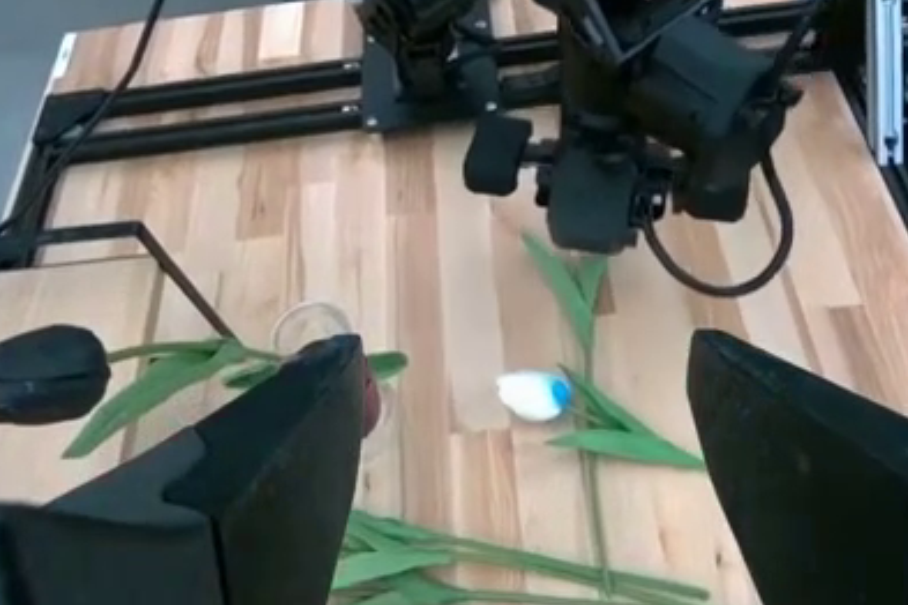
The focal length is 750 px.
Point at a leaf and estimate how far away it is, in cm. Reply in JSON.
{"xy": [631, 446], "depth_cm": 50.6}
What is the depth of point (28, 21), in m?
2.194
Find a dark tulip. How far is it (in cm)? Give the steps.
Location: (31, 382)
Edge pixels: (20, 336), (42, 423)
Span in the image = √((42 - 20)² + (423 - 336)²) = 90 px
True span ≈ 3.1 cm
Distance from the camera = focal length × true span / span in the image = 750 × 3.1 / 90 = 25.8 cm
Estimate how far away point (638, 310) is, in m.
0.564
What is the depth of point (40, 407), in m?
0.252
